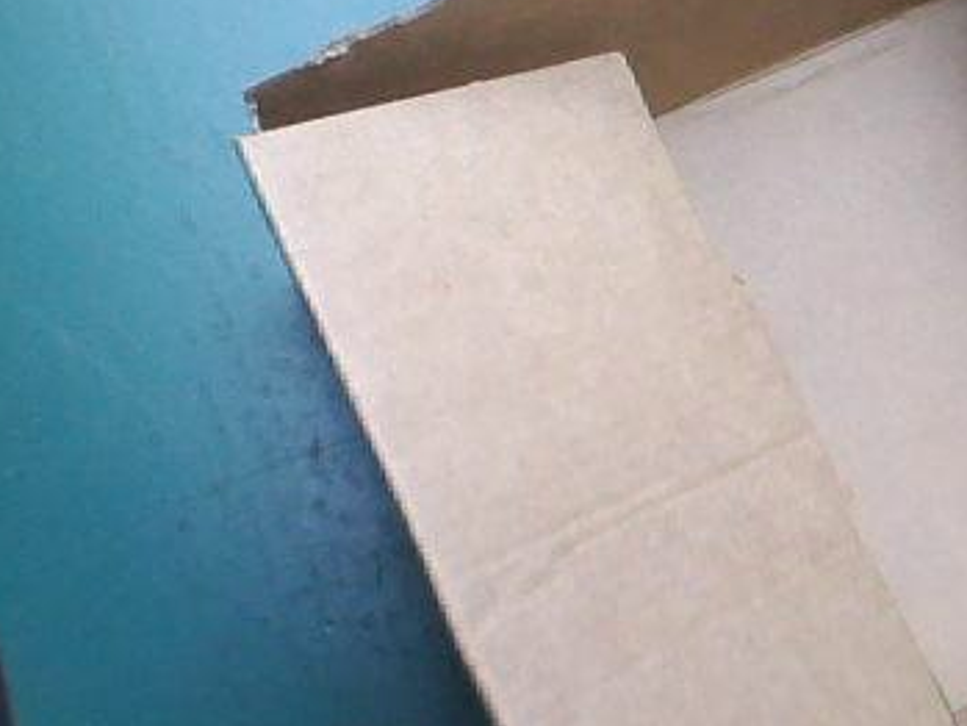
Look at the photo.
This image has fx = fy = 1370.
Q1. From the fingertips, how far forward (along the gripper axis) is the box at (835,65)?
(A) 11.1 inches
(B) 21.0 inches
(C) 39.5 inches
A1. A

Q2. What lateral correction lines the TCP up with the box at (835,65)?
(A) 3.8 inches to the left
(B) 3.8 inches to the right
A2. B

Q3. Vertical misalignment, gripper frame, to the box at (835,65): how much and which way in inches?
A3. 0.2 inches up

